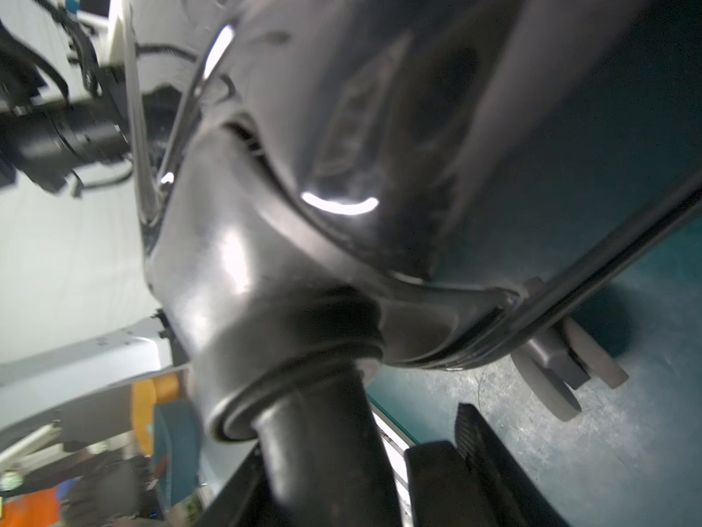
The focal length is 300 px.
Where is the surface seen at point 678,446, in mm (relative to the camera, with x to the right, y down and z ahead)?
(217, 113, 186)

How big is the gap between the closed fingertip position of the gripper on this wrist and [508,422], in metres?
0.23

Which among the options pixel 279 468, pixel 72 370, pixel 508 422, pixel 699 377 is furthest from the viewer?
pixel 72 370

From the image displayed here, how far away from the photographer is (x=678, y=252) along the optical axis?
0.18m

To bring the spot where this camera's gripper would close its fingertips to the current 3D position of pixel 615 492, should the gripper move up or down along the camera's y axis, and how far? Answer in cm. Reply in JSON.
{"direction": "down", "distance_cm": 10.5}

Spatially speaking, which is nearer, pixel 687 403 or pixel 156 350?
pixel 687 403

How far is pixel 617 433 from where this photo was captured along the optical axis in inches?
8.13

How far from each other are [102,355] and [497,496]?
0.47 m

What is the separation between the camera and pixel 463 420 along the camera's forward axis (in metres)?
0.09

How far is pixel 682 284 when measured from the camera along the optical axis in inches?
7.28

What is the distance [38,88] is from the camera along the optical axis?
27.1 cm

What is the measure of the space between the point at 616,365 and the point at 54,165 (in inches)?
19.99

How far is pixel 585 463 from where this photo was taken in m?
0.22

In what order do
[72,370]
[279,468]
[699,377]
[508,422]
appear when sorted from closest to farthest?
1. [279,468]
2. [699,377]
3. [508,422]
4. [72,370]

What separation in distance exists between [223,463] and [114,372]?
1.435 feet

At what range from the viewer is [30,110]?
27.5 cm

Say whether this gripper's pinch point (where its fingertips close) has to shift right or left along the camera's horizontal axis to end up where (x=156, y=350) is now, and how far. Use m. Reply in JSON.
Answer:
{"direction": "left", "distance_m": 0.272}

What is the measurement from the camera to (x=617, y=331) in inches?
8.14

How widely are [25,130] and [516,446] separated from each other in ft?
1.66

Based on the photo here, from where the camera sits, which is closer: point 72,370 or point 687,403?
point 687,403

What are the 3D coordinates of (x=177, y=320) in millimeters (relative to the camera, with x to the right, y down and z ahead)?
(-43, 13, 75)

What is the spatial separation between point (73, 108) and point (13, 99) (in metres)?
0.04

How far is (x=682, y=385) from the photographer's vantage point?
18.5cm

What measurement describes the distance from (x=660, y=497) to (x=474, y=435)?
0.747 ft

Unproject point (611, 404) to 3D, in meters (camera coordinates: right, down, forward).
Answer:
(0.192, 0.096, 0.209)

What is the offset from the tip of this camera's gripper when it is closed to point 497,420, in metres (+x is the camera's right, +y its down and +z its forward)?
(0.129, 0.083, 0.168)
